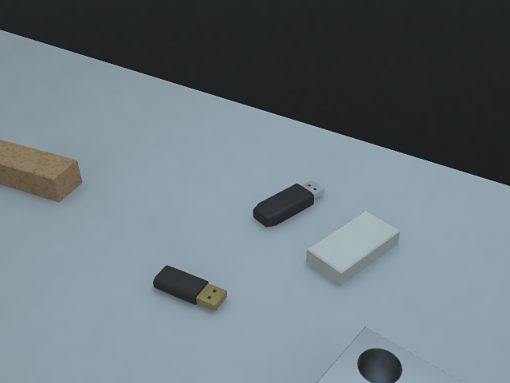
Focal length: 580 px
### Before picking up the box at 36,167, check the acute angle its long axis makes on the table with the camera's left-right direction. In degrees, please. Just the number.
24

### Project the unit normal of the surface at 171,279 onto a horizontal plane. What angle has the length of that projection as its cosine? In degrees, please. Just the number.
88

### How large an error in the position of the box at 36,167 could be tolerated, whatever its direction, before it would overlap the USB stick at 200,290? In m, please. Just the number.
0.10

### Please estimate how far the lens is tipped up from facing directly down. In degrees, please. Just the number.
53

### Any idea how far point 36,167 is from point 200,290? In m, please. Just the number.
0.15

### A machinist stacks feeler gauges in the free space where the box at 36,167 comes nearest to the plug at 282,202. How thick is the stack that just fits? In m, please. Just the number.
0.12

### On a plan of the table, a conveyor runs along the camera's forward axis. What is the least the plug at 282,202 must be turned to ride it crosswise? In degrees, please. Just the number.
40

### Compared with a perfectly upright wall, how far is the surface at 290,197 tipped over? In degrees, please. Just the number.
90

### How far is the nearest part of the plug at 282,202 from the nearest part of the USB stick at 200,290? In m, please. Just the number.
0.06

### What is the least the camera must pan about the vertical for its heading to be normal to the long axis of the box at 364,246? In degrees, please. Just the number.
42

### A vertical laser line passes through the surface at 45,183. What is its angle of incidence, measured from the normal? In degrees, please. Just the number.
90

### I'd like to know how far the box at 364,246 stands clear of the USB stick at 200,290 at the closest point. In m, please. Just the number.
0.05

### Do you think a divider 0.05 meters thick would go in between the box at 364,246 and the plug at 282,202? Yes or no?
no

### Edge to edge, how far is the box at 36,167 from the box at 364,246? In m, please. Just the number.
0.17

